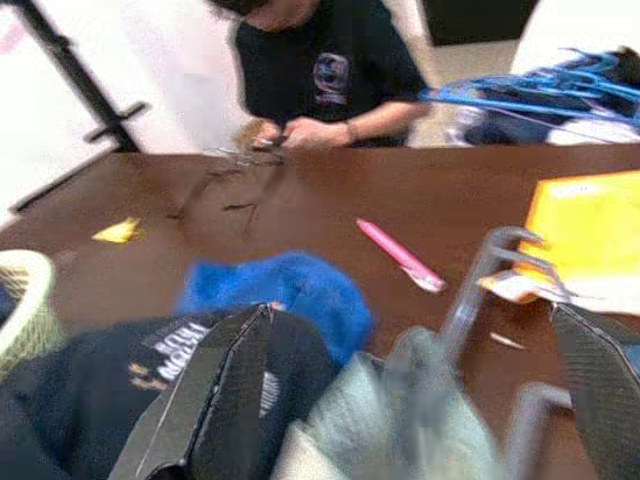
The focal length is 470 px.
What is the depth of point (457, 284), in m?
0.35
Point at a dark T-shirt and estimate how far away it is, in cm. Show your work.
Position in the image: (328, 70)
Edges: (243, 76), (397, 32)
Size in pixels = sqrt((397 - 243)^2 + (76 - 32)^2) = 160 px
Real size ≈ 36.5 cm
Distance = focal length * real size / size in pixels = 470 * 36.5 / 160 = 107.2 cm
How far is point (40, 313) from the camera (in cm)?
38.7
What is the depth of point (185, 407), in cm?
7.5
